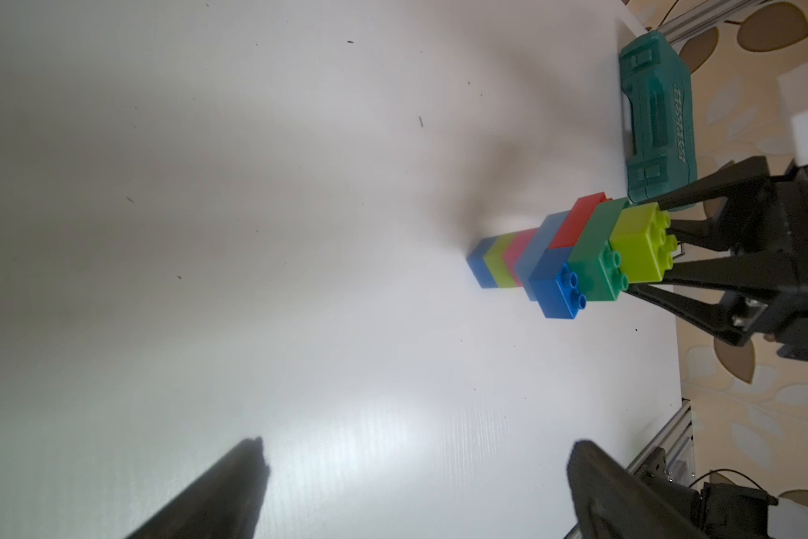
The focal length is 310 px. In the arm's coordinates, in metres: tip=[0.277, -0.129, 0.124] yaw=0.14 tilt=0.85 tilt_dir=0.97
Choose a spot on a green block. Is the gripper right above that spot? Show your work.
Green block: pixel (577, 257)
Going straight down, the gripper lands at: (299, 390)
Error right in the picture ≈ 0.139 m
Error up in the picture ≈ 0.073 m
Picture right, in the arm's axes = (cos(yaw), sin(yaw)) = (cos(0.14), sin(0.14)) = (0.990, 0.140)
Picture up, in the arm's axes = (-sin(yaw), cos(yaw)) = (-0.140, 0.990)
Move = error right × picture right + error up × picture up = 0.139 × (0.990, 0.140) + 0.073 × (-0.140, 0.990) = (0.127, 0.092) m
New position = tip + move = (0.277, -0.129) + (0.127, 0.092) = (0.404, -0.037) m
Length of the move = √(0.127² + 0.092²) = 0.157 m
Lined up (within 0.02 m)? 0.157 ≥ 0.02, so no
